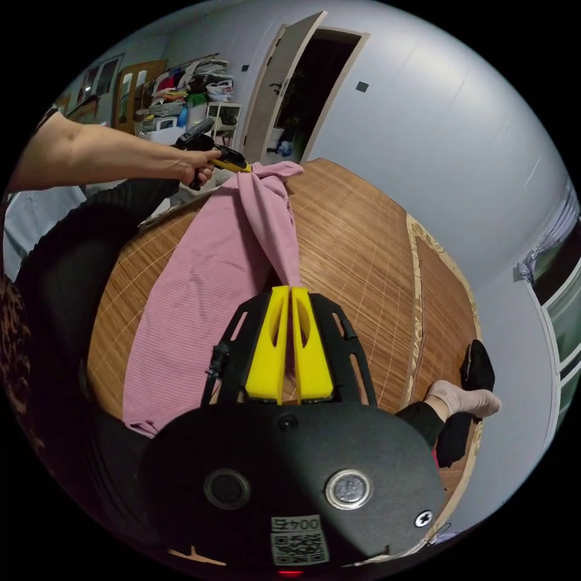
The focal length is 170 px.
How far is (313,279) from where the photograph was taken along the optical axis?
1.387 feet

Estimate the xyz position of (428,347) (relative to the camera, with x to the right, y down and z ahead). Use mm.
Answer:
(469, 181, 444)

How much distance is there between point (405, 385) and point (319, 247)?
46.6 centimetres

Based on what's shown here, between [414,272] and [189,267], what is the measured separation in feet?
2.72

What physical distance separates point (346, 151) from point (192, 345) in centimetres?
206.7

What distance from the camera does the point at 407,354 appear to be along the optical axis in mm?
398

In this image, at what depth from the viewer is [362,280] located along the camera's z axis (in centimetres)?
48.3

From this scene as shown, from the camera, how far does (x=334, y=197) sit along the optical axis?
723 mm

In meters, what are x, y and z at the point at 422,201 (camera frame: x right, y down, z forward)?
(1.303, -0.912, 1.226)

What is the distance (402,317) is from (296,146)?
130.66 inches

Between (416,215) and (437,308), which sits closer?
(437,308)

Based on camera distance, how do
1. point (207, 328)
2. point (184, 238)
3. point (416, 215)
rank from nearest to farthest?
1. point (207, 328)
2. point (184, 238)
3. point (416, 215)

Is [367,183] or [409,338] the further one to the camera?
[367,183]

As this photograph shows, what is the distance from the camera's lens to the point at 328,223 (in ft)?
1.91

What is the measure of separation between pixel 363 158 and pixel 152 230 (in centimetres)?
190.7

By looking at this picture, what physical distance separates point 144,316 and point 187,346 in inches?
4.25

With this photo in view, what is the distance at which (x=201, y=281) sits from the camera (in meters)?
0.32

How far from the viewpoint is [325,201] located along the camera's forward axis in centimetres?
67.1

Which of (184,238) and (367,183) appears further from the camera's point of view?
(367,183)

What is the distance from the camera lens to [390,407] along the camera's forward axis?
31.0 cm

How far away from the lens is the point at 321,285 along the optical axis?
1.385ft

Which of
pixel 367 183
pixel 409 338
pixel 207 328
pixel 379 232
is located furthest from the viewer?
pixel 367 183

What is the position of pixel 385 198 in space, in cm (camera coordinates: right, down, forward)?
(70.4, -70.5, 102.4)
